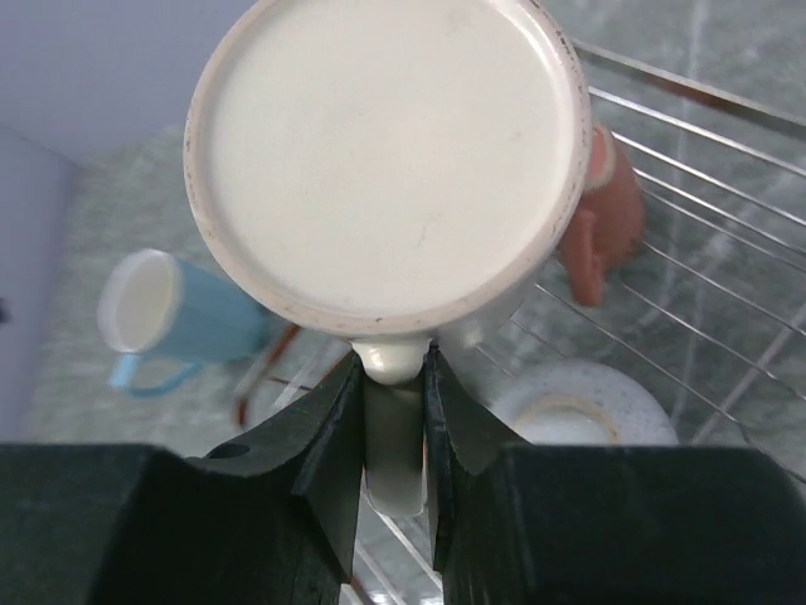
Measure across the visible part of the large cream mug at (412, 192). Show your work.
Real size ≈ 9.1 cm
Edge pixels: (188, 192), (579, 192)
Size in pixels = 579 − 188 = 391 px
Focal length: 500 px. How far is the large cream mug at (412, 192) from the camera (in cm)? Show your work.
Distance = focal length × real size ÷ size in pixels = 500 × 9.1 ÷ 391 = 11.6 cm
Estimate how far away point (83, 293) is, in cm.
61.1
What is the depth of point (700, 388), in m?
0.304
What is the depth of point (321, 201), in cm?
11.7
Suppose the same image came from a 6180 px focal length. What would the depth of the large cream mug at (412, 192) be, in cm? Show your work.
Distance = focal length × real size ÷ size in pixels = 6180 × 9.1 ÷ 391 = 143.8 cm
